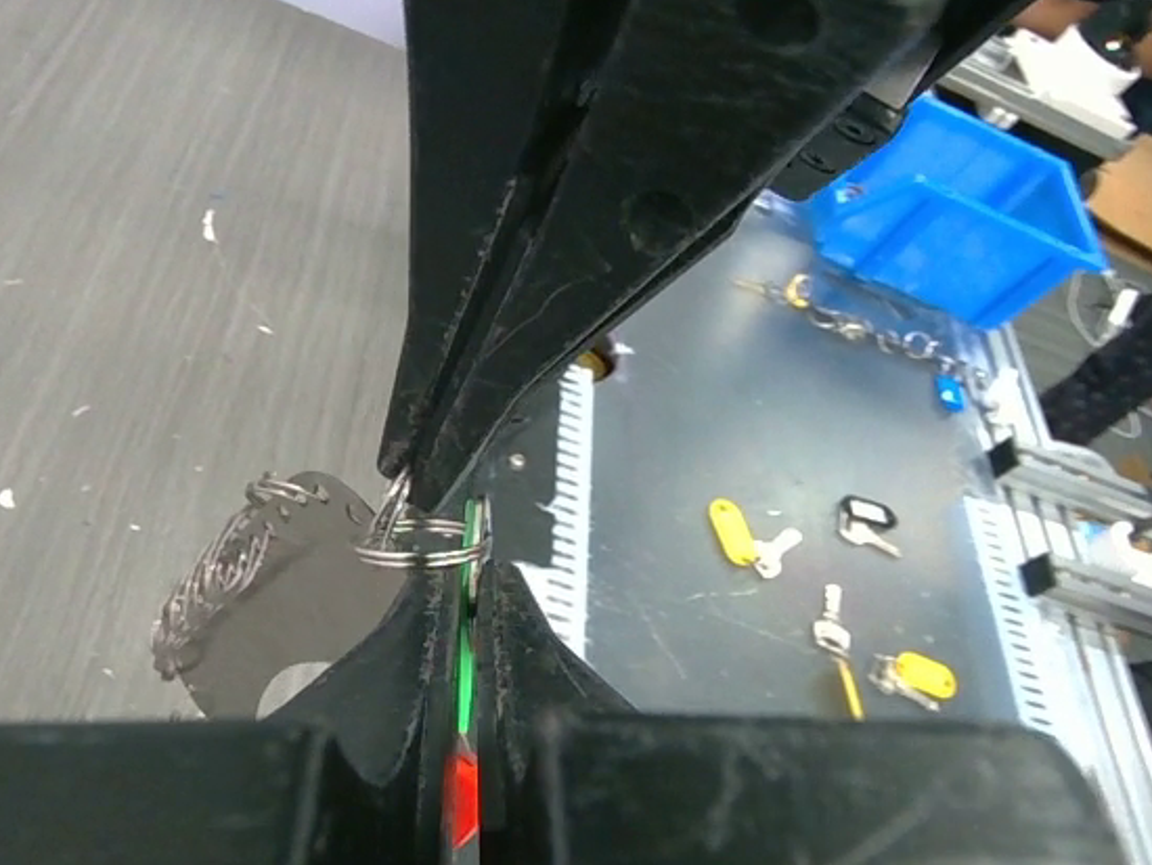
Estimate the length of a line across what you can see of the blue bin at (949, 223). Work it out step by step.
Real size ≈ 18.8 cm
Edge pixels: (924, 302), (1008, 134)
Size in the image = √((1008 − 924)² + (302 − 134)²) = 188 px
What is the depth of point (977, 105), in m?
1.240
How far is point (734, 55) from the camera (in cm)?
7.8
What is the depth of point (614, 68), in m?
0.087
